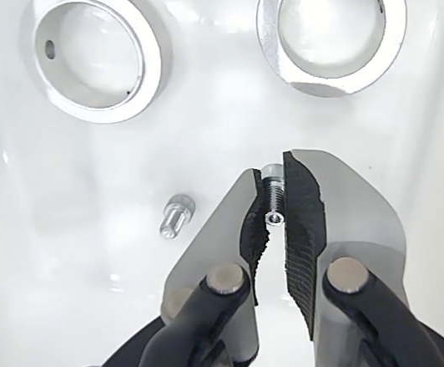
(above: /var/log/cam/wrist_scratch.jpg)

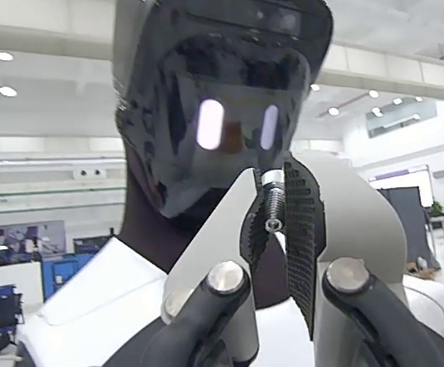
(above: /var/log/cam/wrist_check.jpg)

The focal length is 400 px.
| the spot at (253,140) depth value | 33.5 centimeters. |
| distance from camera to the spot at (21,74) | 581.9 centimeters. |
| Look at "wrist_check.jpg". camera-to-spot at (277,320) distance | 30.1 centimeters. |
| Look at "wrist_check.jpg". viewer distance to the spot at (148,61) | 30.5 centimeters. |
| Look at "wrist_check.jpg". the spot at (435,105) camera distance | 627.6 centimeters. |
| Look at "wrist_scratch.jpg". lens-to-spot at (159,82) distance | 15.6 centimeters. |
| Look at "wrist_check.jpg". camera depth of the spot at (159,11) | 27.9 centimeters. |
